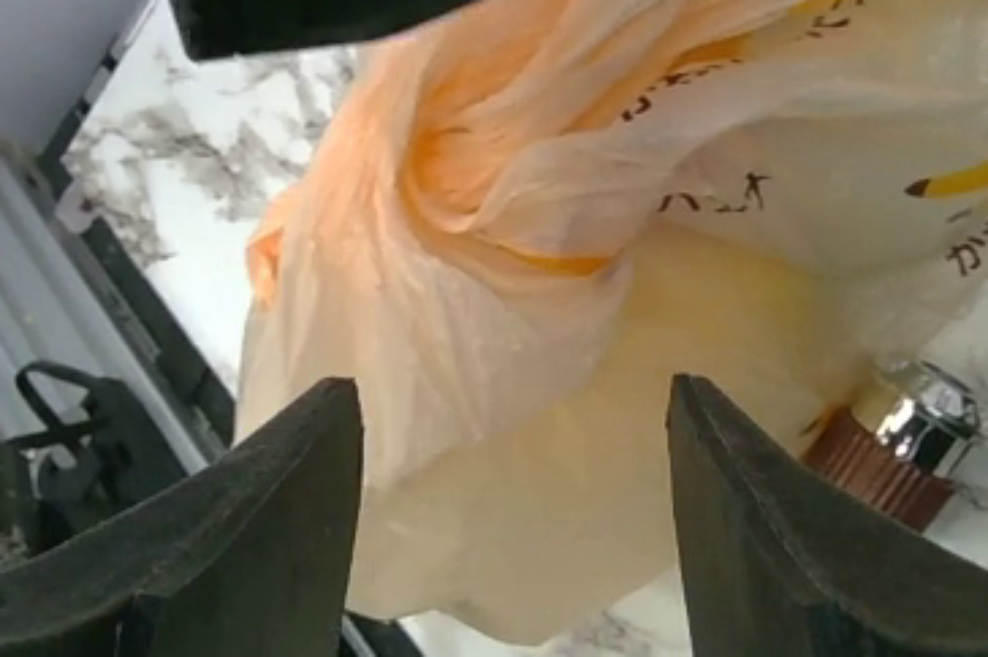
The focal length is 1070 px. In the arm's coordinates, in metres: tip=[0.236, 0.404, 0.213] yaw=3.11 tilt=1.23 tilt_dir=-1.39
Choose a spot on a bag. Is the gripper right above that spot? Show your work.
Bag: at (739, 150)
Going straight down, the gripper lands at: (888, 498)
Error right in the picture ≈ 0.010 m (measured parallel to the ground, though from here the point appears left of the landing spot)
Error up in the picture ≈ 0.059 m
Picture right, in the arm's axes = (cos(yaw), sin(yaw)) = (cos(3.11), sin(3.11)) = (-1.000, 0.032)
Picture up, in the arm's axes = (-sin(yaw), cos(yaw)) = (-0.032, -1.000)
Move = error right * picture right + error up * picture up = 0.010 * (-1.000, 0.032) + 0.059 * (-0.032, -1.000) = (-0.012, -0.059) m
Goal = tip + move = (0.236, 0.404) + (-0.012, -0.059) = (0.224, 0.345) m
Distance to move = sqrt((-0.012)^2 + (-0.059)^2) = 0.060 m
Lined up (within 0.02 m)? 0.060 >= 0.02, so no
